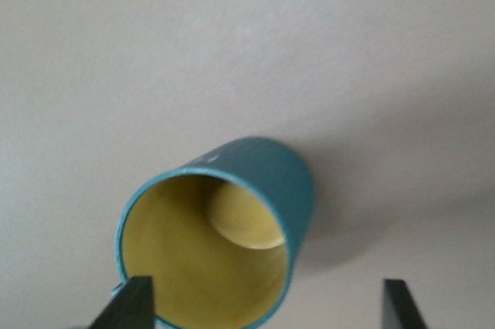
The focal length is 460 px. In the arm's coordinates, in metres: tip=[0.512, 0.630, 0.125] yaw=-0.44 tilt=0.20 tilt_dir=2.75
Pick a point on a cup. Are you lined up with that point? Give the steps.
Cup: pixel (217, 251)
Spot straight below the gripper: (298, 245)
Offset right in the image ≈ -0.059 m
Offset up in the image ≈ -0.025 m
Image right, in the arm's axes = (cos(yaw), sin(yaw)) = (cos(-0.44), sin(-0.44)) = (0.905, -0.426)
Image up, in the arm's axes = (-sin(yaw), cos(yaw)) = (0.426, 0.905)
Move = offset right × image right + offset up × image up = -0.059 × (0.905, -0.426) + (-0.025) × (0.426, 0.905) = (-0.064, 0.003) m
Target = tip + move = (0.512, 0.630) + (-0.064, 0.003) = (0.448, 0.633) m
Distance to move = √((-0.064)² + 0.003²) = 0.064 m
Lined up (within 0.02 m)? 0.064 ≥ 0.02, so no
